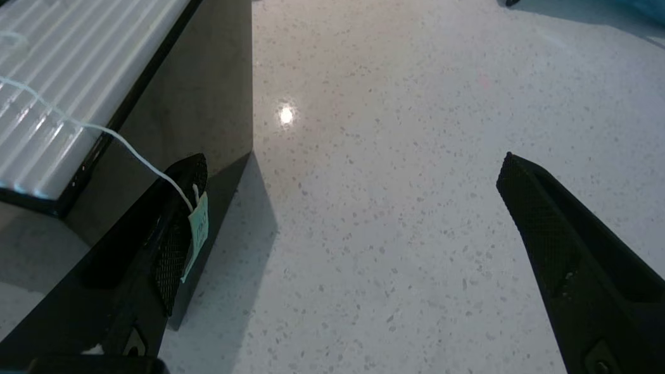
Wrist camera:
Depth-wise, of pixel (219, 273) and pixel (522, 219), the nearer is pixel (522, 219).
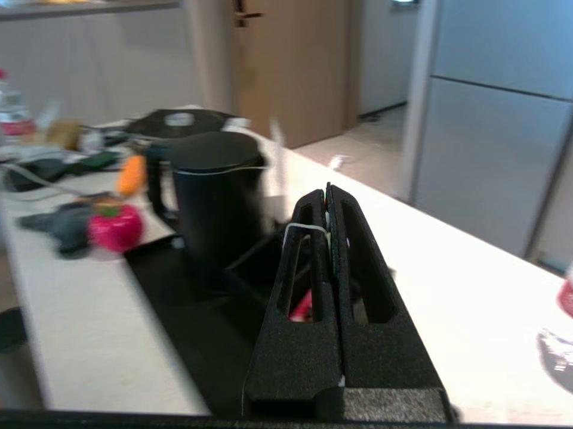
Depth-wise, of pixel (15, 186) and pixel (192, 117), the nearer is pixel (15, 186).
